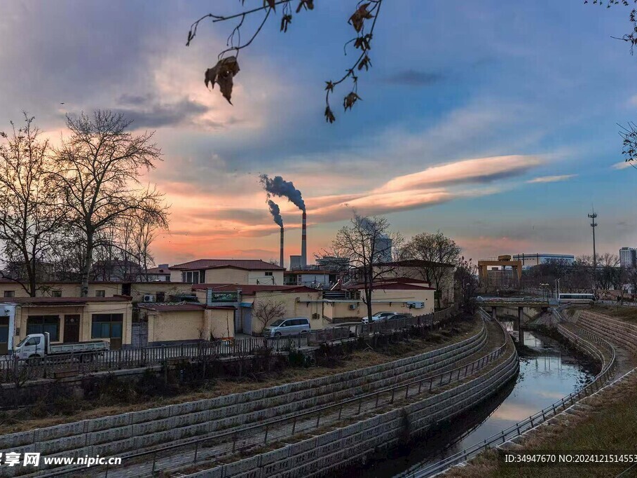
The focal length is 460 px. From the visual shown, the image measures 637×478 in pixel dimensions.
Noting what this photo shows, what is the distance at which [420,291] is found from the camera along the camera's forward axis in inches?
1824

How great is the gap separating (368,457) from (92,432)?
9870 mm

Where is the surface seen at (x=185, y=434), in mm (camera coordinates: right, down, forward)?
(-4552, 6719, 15993)

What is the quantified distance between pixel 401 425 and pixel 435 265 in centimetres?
4456

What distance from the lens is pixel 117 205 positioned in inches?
1257

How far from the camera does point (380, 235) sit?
45182 mm

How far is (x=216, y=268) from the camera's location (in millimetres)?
47112

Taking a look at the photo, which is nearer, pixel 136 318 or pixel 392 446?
pixel 392 446

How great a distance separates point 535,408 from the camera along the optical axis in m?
27.5

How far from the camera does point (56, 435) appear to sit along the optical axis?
14147 millimetres

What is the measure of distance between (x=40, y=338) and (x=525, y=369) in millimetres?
36107

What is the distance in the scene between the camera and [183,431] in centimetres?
1602

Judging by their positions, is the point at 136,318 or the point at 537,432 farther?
the point at 136,318

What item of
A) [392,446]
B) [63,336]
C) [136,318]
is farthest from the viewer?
[136,318]

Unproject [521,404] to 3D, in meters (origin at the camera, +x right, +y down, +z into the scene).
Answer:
(12.65, 10.27, 28.39)

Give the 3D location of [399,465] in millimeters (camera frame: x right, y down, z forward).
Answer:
(3238, 8985, 18282)

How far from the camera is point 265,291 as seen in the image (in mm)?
35229

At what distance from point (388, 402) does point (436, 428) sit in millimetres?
3120

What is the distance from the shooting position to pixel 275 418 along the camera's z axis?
1831 centimetres

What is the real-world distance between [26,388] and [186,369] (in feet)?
18.6

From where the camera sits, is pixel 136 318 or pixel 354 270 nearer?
pixel 136 318

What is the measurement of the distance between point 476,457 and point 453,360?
19.4 m

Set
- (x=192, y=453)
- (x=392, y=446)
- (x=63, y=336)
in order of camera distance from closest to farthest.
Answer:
(x=192, y=453) < (x=392, y=446) < (x=63, y=336)
